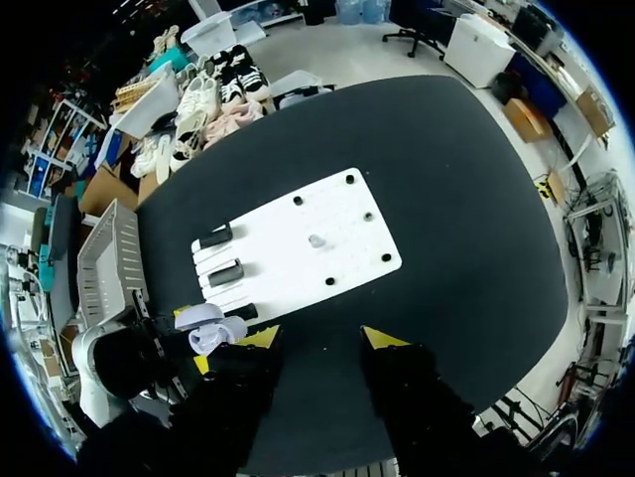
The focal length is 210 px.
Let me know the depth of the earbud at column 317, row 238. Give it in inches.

10.0

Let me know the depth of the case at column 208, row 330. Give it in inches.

5.4

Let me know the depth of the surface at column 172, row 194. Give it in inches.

13.5

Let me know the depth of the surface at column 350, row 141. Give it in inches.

12.1

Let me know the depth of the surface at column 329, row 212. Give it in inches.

11.4

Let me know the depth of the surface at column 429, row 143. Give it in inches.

11.6

